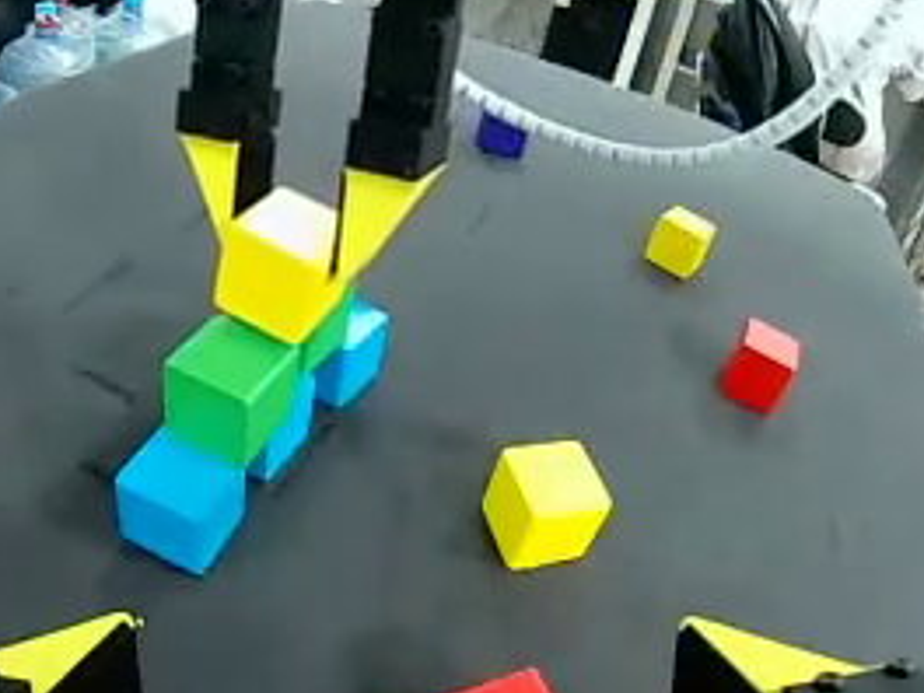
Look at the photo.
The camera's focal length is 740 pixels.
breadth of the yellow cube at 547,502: 42mm
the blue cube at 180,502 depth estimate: 205mm
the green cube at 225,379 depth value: 207mm
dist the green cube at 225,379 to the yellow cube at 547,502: 108mm
